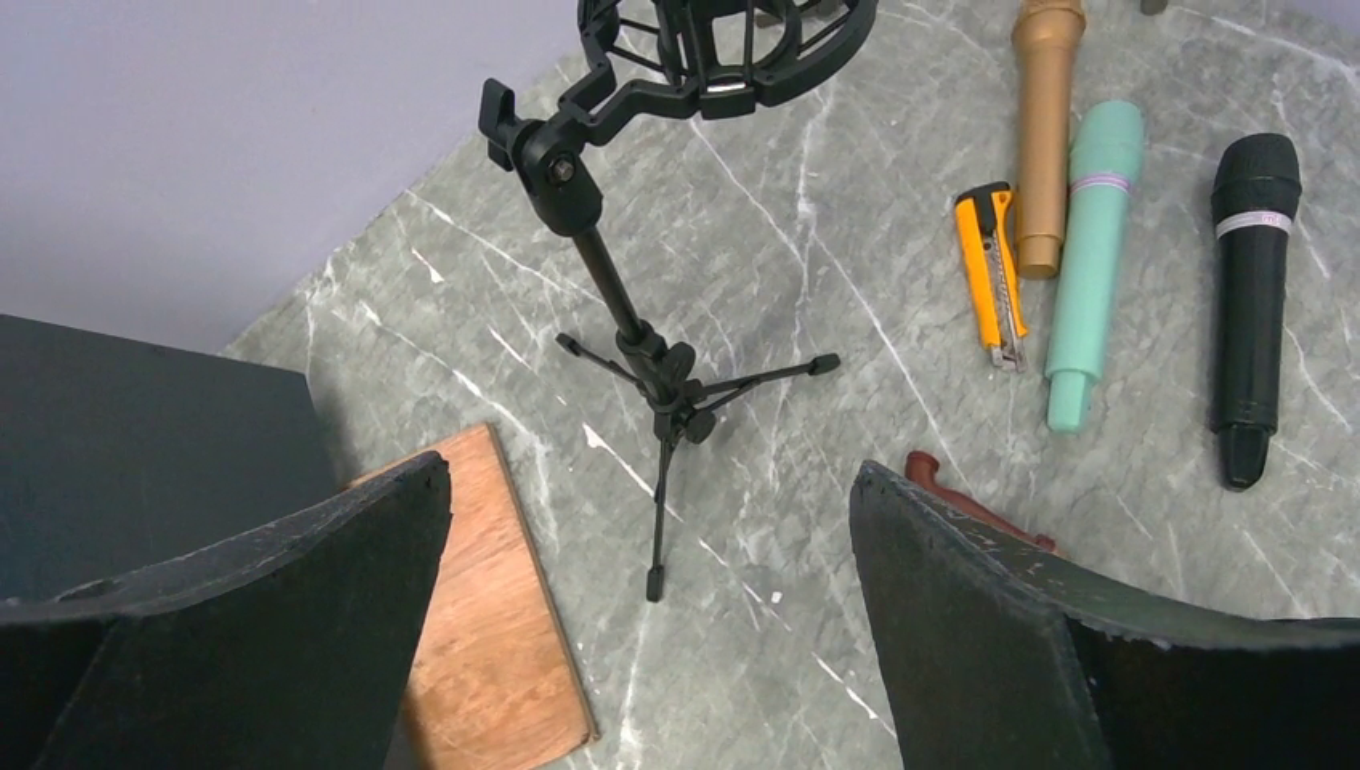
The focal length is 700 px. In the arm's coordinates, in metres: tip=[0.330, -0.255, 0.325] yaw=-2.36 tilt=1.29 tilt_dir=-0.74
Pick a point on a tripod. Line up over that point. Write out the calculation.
Tripod: at (536, 148)
Spot straight below the gripper: (741, 611)
Error right in the image ≈ -0.040 m
Error up in the image ≈ 0.105 m
Image right, in the arm's axes = (cos(yaw), sin(yaw)) = (cos(-2.36), sin(-2.36)) = (-0.710, -0.704)
Image up, in the arm's axes = (-sin(yaw), cos(yaw)) = (0.704, -0.710)
Move = error right × image right + error up × image up = -0.040 × (-0.710, -0.704) + 0.105 × (0.704, -0.710) = (0.102, -0.046) m
Goal = tip + move = (0.330, -0.255) + (0.102, -0.046) = (0.432, -0.301) m
Distance to move = √(0.102² + (-0.046)²) = 0.112 m
Lined up to begin with (within 0.02 m)? 0.112 ≥ 0.02, so no
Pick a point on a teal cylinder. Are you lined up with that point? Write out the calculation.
Teal cylinder: at (1102, 169)
Spot straight below the gripper: (741, 611)
Error right in the image ≈ 0.249 m
Error up in the image ≈ 0.274 m
Image right, in the arm's axes = (cos(yaw), sin(yaw)) = (cos(-2.36), sin(-2.36)) = (-0.710, -0.704)
Image up, in the arm's axes = (-sin(yaw), cos(yaw)) = (0.704, -0.710)
Move = error right × image right + error up × image up = 0.249 × (-0.710, -0.704) + 0.274 × (0.704, -0.710) = (0.016, -0.370) m
Goal = tip + move = (0.330, -0.255) + (0.016, -0.370) = (0.346, -0.625) m
Distance to move = √(0.016² + (-0.370)²) = 0.370 m
Lined up (within 0.02 m)? 0.370 ≥ 0.02, so no
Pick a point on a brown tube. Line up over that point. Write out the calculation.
Brown tube: at (1036, 185)
Spot straight below the gripper: (741, 611)
Error right in the image ≈ 0.211 m
Error up in the image ≈ 0.274 m
Image right, in the arm's axes = (cos(yaw), sin(yaw)) = (cos(-2.36), sin(-2.36)) = (-0.710, -0.704)
Image up, in the arm's axes = (-sin(yaw), cos(yaw)) = (0.704, -0.710)
Move = error right × image right + error up × image up = 0.211 × (-0.710, -0.704) + 0.274 × (0.704, -0.710) = (0.043, -0.343) m
Goal = tip + move = (0.330, -0.255) + (0.043, -0.343) = (0.373, -0.598) m
Distance to move = √(0.043² + (-0.343)²) = 0.346 m
Lined up to begin with (within 0.02 m)? 0.346 ≥ 0.02, so no
